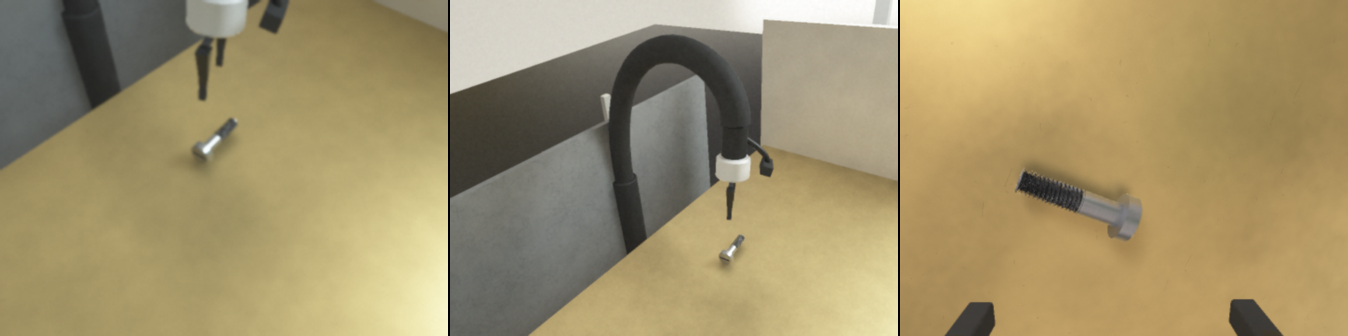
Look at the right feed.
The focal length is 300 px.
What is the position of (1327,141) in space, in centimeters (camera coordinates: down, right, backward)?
(-2.5, 19.3, -29.6)

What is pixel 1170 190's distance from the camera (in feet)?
0.88

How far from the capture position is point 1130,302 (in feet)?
0.93

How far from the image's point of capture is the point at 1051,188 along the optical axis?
0.701ft

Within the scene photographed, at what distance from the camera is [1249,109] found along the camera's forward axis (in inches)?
10.59

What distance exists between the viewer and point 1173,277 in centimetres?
28.9

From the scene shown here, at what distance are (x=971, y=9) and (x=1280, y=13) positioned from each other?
9.15 inches

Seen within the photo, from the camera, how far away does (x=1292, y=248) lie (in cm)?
31.7

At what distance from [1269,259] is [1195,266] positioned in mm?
84

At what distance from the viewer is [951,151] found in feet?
0.72

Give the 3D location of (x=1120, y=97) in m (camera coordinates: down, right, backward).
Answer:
(-0.054, -0.003, -0.240)

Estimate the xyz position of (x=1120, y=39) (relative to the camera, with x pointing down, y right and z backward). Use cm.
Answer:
(-9.4, -0.2, -23.2)

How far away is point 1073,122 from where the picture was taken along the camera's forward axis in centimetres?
23.5

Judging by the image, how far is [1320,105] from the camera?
28.6cm
